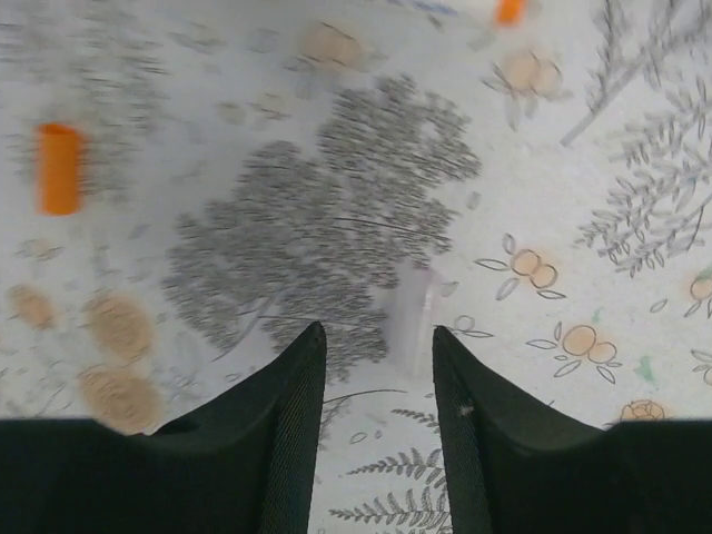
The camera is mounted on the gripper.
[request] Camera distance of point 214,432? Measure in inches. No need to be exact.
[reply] 3 in
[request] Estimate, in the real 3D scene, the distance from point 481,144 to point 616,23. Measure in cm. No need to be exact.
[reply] 5 cm
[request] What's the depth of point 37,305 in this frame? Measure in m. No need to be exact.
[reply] 0.21 m
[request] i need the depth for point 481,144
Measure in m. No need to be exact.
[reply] 0.15 m
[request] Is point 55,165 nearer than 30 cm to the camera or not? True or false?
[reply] True
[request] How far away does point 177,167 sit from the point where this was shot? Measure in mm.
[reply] 170 mm
